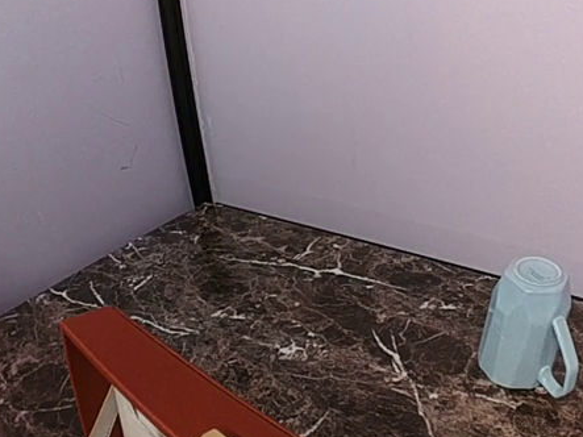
Depth reading at the point at (90, 238)? Report lengths in millimetres. Tell me briefly.
Answer:
About 737 mm from the camera.
Based on this photo, what's the distance between the point at (382, 40) and the point at (90, 238)? Report lengths in millimetres. Tell me briefly.
Answer:
My estimate is 572 mm.
How far does the point at (370, 400) lie from the point of view of this shot? Report lengths in millimetres. Tell me briefly.
Answer:
I'd estimate 393 mm.
camera to the point at (270, 4) distance pls
Report lengths in millimetres. Tell me briefly.
Answer:
I'd estimate 638 mm.
So how far away from us is the point at (382, 40) in this picture? Report lengths in millimetres. Tell me briefly.
Answer:
About 555 mm from the camera.
